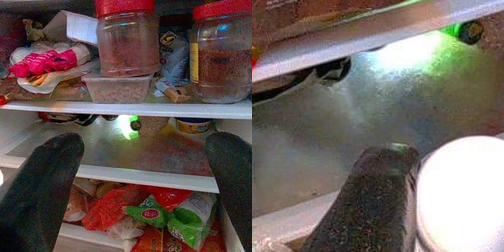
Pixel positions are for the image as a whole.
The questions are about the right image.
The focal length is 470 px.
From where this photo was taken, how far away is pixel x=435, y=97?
Somewhere near 49.9 cm.
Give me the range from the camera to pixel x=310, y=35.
29.6 cm or so.
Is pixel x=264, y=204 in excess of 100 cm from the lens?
no
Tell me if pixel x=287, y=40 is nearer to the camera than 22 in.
yes
